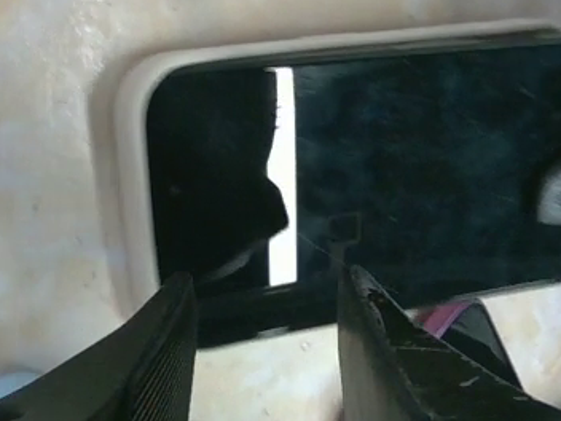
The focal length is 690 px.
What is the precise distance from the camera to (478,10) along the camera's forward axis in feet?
0.740

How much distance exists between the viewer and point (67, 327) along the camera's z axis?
0.164 meters

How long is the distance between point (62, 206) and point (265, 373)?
0.082 m

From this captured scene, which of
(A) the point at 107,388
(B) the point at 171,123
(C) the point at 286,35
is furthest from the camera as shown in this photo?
(C) the point at 286,35

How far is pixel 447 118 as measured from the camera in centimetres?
17.6

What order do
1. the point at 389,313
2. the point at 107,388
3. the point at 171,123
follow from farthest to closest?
the point at 171,123, the point at 389,313, the point at 107,388

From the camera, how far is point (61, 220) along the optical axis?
0.517 feet

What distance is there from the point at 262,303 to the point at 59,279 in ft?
0.164

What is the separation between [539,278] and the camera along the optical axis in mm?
201

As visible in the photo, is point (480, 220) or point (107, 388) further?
point (480, 220)

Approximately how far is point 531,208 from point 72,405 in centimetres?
15.0

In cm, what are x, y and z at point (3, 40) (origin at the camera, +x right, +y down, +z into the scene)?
(-5.8, -3.6, 14.2)

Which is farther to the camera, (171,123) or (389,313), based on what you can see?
(171,123)

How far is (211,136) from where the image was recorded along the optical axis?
15.8 cm

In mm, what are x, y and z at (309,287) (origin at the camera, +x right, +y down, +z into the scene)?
(7, 20, 180)

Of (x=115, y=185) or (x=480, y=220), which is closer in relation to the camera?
(x=115, y=185)

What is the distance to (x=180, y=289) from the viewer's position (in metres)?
0.133

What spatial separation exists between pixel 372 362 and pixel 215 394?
0.107m

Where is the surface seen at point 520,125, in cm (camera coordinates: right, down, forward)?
(6.3, -2.3, 18.3)

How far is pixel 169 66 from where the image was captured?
154mm

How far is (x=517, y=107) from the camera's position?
0.181 m

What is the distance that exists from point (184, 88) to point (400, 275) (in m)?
0.078

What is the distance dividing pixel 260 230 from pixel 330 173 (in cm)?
2.2
